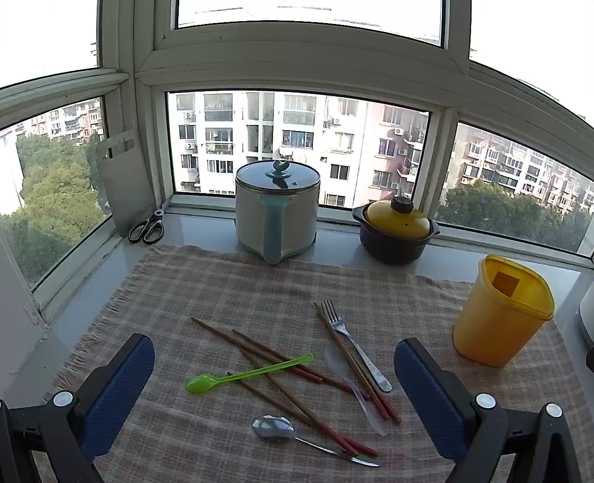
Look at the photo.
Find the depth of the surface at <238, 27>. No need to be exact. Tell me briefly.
470 mm from the camera.
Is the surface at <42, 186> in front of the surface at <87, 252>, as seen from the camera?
yep
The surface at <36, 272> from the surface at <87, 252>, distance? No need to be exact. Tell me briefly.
It's about 137 mm.
